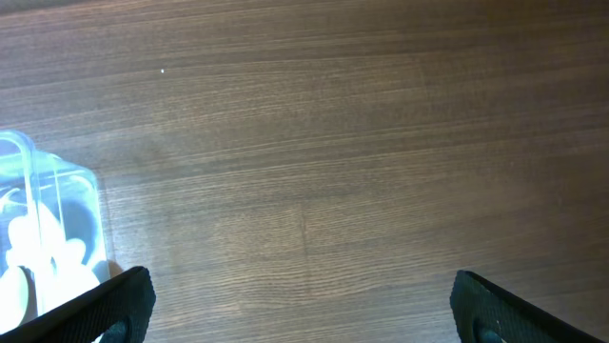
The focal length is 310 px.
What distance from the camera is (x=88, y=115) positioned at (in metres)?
0.346

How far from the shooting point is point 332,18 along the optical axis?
1.242 feet

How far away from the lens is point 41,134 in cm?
34.1

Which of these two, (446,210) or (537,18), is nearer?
(446,210)

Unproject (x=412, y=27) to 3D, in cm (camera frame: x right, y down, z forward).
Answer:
(13.7, -17.7, 38.0)

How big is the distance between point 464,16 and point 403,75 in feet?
0.385

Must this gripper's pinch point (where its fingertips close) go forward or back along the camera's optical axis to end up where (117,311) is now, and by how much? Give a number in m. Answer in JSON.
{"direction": "back", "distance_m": 0.018}

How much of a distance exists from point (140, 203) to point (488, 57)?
1.448ft

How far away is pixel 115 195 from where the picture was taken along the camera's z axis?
33.1cm

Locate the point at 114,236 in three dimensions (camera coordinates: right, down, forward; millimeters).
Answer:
(-198, 70, 324)

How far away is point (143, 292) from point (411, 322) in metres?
0.304

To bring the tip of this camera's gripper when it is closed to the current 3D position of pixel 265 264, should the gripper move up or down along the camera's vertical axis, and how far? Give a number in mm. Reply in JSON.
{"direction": "down", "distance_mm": 64}

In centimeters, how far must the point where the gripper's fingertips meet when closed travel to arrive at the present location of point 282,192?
24.4

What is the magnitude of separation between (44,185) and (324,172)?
30.3 centimetres

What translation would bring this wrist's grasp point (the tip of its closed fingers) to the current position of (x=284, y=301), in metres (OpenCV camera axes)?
(-0.018, 0.100, 0.223)

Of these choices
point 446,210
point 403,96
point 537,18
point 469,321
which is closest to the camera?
point 469,321

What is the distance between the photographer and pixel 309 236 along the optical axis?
0.330 meters

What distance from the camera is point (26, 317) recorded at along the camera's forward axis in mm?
301

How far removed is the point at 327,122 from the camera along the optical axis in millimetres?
354

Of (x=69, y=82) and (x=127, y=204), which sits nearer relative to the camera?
(x=127, y=204)

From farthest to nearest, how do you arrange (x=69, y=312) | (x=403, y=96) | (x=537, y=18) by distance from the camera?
(x=537, y=18), (x=403, y=96), (x=69, y=312)

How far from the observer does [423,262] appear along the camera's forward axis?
0.329 meters

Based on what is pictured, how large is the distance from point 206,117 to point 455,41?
12.43 inches

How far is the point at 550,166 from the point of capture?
0.353m

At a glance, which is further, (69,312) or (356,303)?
(356,303)

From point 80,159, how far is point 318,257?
28.2cm

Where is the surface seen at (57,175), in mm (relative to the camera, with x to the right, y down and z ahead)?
(-265, 6, 331)
